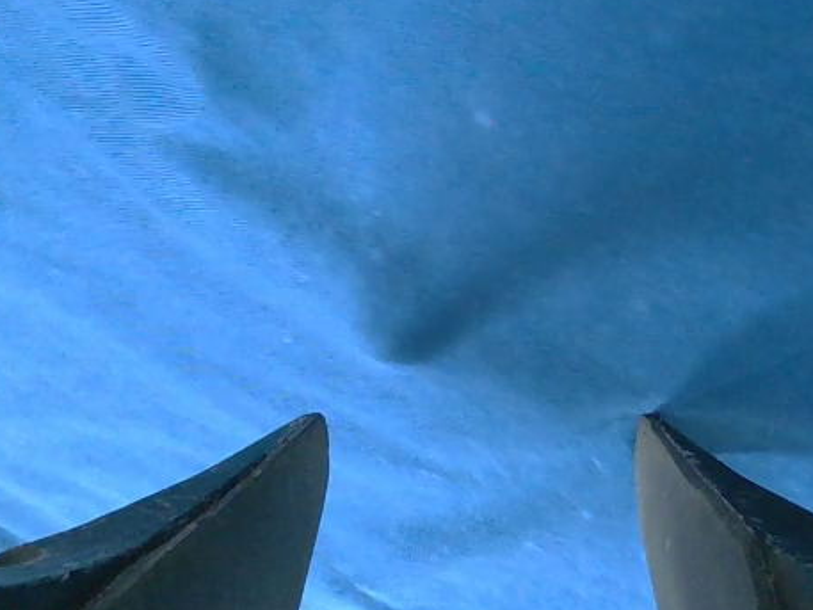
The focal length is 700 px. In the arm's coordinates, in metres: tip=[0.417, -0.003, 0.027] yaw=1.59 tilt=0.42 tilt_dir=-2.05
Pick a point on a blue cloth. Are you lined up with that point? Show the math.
Blue cloth: pixel (486, 191)
Where the gripper would land: (500, 390)
Offset right in the image ≈ -0.002 m
Offset up in the image ≈ 0.050 m
Image right, in the arm's axes = (cos(yaw), sin(yaw)) = (cos(1.59), sin(1.59)) = (-0.019, 1.000)
Image up, in the arm's axes = (-sin(yaw), cos(yaw)) = (-1.000, -0.019)
Move = offset right × image right + offset up × image up = -0.002 × (-0.019, 1.000) + 0.050 × (-1.000, -0.019) = (-0.050, -0.003) m
Target = tip + move = (0.417, -0.003) + (-0.050, -0.003) = (0.367, -0.006) m
Length of the move = √((-0.050)² + (-0.003)²) = 0.050 m
Lined up (within 0.02 m)? 0.050 ≥ 0.02, so no
